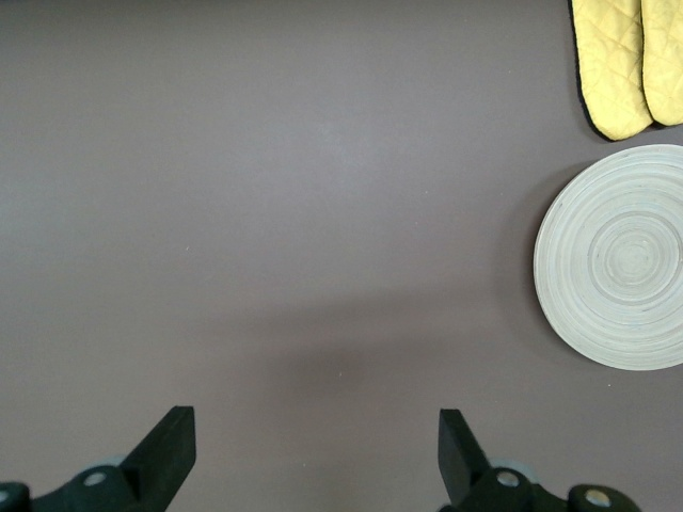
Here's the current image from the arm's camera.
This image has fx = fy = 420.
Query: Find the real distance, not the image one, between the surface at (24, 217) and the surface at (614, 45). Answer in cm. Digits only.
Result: 81.9
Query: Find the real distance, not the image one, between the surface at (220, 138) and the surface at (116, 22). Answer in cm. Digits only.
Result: 19.7
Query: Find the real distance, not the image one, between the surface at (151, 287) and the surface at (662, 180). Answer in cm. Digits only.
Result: 70.6
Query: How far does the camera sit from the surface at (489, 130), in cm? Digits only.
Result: 54.7
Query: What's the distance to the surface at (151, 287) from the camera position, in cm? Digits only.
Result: 57.0
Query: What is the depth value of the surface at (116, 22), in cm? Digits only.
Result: 53.3
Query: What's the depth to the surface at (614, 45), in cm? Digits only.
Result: 53.3
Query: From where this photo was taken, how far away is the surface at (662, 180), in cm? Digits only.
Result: 54.5
